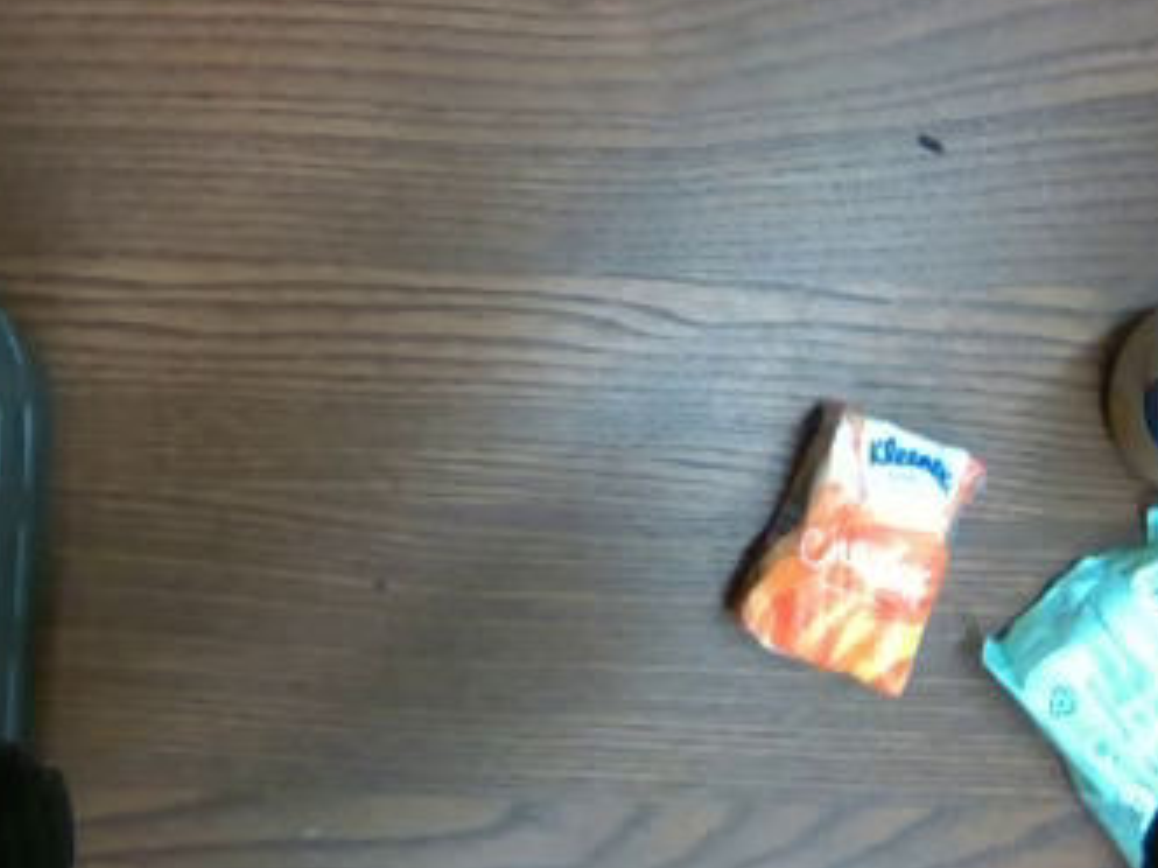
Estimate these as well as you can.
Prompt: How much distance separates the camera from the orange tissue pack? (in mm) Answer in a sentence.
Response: The camera is 327 millimetres from the orange tissue pack.

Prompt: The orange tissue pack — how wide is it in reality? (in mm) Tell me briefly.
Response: 50 millimetres wide.

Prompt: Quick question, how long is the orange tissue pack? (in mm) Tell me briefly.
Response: around 72 millimetres

